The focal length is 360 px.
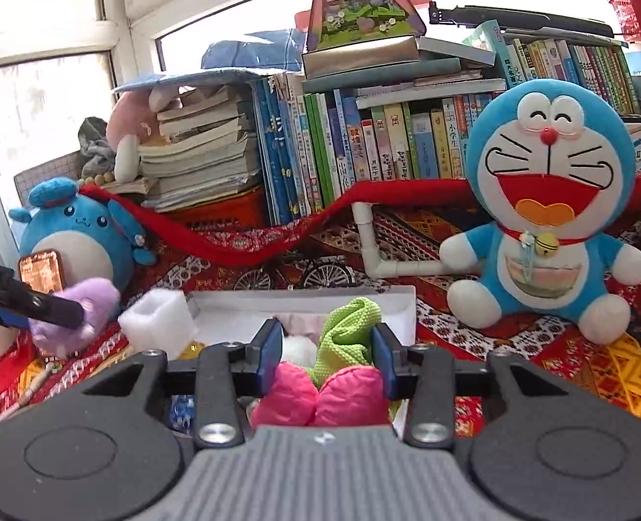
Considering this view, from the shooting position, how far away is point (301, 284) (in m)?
0.488

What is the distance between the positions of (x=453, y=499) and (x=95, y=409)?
0.214 feet

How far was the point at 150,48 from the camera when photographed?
0.688m

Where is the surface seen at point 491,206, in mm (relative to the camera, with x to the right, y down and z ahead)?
(161, -50, 316)

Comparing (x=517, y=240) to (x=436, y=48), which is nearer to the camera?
(x=517, y=240)

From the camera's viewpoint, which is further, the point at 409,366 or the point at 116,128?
the point at 116,128

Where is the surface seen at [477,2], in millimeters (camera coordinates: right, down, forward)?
(272, -443, 472)

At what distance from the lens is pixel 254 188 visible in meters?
0.506

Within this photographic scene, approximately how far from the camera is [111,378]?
74mm

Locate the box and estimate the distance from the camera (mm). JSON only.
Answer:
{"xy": [398, 301], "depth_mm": 401}

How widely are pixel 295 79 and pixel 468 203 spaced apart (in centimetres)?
28.0

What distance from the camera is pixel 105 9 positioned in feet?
1.962

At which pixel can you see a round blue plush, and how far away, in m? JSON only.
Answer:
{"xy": [80, 233], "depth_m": 0.467}

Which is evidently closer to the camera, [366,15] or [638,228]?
[638,228]

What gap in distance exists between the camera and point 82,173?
58.3 centimetres

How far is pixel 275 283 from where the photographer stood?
0.502 m

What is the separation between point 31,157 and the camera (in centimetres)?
50.8

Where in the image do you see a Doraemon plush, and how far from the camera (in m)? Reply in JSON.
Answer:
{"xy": [550, 203], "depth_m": 0.265}

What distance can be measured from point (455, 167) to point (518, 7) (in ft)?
1.139

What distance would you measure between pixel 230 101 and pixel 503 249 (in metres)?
0.420

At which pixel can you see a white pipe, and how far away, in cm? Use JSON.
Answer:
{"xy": [369, 244], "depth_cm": 48.3}
